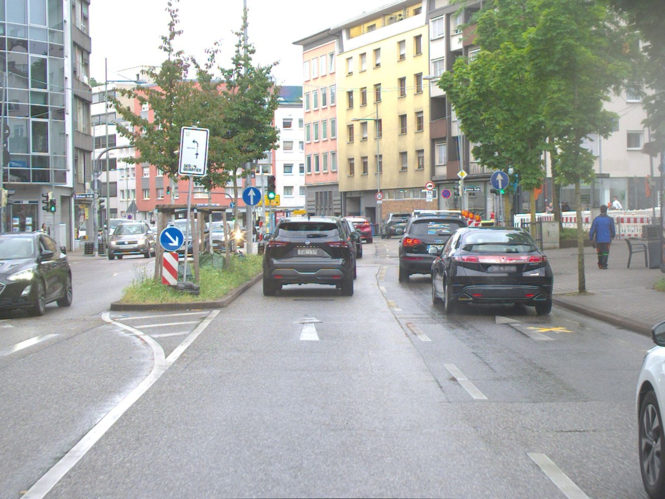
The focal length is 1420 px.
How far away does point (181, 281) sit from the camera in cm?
2476

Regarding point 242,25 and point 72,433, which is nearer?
point 72,433

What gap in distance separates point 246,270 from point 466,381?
1914 centimetres

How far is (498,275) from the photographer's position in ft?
74.8

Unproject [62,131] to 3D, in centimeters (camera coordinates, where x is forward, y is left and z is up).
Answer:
(6818, 1295, 562)

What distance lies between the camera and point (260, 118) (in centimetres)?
3949

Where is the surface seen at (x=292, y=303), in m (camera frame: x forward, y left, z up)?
(24.91, 0.69, -0.94)

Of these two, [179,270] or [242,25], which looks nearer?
[179,270]

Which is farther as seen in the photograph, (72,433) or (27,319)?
(27,319)

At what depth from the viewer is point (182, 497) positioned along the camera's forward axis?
790 centimetres

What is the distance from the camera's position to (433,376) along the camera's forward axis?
14.0 metres

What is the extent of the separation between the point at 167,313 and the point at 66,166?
41.6 meters

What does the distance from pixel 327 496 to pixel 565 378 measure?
6.33 meters

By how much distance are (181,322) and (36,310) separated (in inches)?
193

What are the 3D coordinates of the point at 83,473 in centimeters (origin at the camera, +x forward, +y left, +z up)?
(849, 148, -133)

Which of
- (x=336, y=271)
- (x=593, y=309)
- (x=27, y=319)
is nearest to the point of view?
(x=27, y=319)

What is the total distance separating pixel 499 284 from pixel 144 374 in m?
9.82

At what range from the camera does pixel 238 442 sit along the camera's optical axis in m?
9.77

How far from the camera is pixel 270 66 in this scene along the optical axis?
40406 millimetres

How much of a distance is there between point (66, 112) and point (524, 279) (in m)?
43.0

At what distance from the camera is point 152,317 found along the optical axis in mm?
21459

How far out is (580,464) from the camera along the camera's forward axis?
890 cm

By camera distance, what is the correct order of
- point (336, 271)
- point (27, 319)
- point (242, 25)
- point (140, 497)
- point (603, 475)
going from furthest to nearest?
point (242, 25) → point (336, 271) → point (27, 319) → point (603, 475) → point (140, 497)
